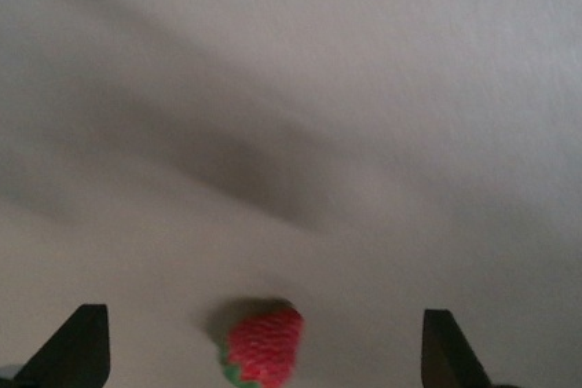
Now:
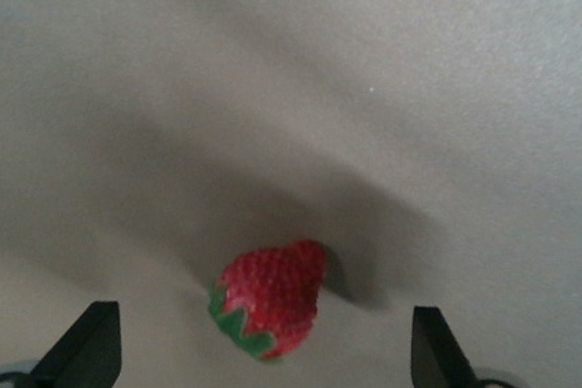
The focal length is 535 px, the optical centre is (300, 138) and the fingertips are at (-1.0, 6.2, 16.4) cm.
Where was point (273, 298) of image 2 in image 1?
[262, 357]
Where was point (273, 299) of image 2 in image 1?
[262, 357]
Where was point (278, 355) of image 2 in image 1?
out of view
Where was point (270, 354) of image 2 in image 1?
out of view
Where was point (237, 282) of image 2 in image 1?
[235, 346]
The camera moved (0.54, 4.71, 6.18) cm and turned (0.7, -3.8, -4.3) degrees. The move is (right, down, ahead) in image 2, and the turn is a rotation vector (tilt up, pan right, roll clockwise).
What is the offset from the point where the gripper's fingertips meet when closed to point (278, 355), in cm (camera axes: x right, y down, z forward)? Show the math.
In image 1: out of view, so can't triangulate
Estimated depth ≈ 15.3 cm
Right of the camera = (x - centre x) × depth / focal length = (278 - 300) × 15.3 / 535 = -0.6 cm
Down from the camera = (y - centre y) × depth / focal length = (355 - 138) × 15.3 / 535 = 6.2 cm
From the fingertips = (right, down, depth) - fingertips = (-0.6, 6.2, 15.3) - (-1.0, 6.2, 16.4) = (0.4, 0.0, -1.1) cm
Between the fingers? yes
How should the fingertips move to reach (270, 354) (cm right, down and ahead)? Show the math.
In image 1: out of view, so can't triangulate
Estimated depth ≈ 15.1 cm
Right of the camera = (x - centre x) × depth / focal length = (270 - 300) × 15.1 / 535 = -0.8 cm
Down from the camera = (y - centre y) × depth / focal length = (354 - 138) × 15.1 / 535 = 6.1 cm
From the fingertips = (right, down, depth) - fingertips = (-0.8, 6.1, 15.1) - (-1.0, 6.2, 16.4) = (0.2, -0.1, -1.3) cm
Between the fingers? yes
